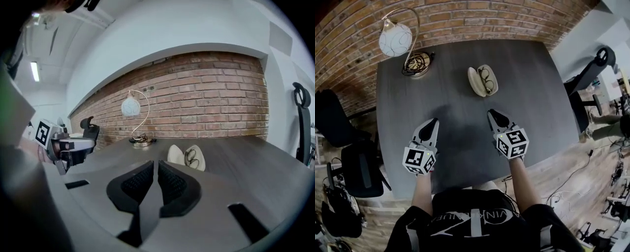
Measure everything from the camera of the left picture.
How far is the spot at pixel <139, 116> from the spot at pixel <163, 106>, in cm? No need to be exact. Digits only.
25
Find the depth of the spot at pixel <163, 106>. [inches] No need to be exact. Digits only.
24
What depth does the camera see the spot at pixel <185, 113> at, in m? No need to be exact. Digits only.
0.54
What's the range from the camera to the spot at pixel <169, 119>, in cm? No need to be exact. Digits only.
60
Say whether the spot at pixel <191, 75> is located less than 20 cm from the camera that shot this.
nope
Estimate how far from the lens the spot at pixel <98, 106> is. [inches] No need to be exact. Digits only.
38
